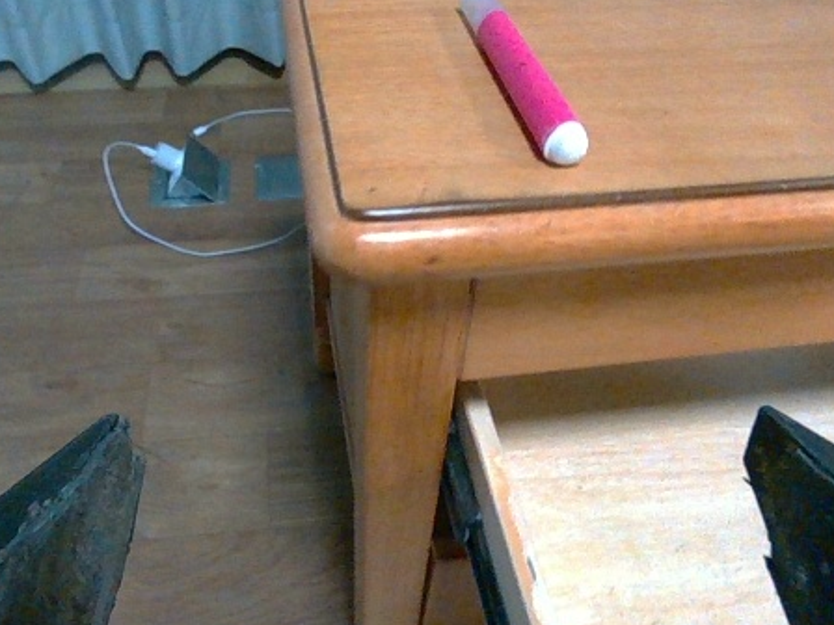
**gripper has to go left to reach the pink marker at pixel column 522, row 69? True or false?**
false

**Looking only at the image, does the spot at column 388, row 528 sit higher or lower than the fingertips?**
lower

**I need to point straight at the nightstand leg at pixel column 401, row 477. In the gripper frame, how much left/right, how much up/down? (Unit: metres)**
right: 0.010m / down: 0.176m

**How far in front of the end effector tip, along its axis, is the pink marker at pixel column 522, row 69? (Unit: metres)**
approximately 0.209m

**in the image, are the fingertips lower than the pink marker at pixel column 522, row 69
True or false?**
true

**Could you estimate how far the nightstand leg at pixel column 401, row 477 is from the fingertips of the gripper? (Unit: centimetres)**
approximately 25.2cm

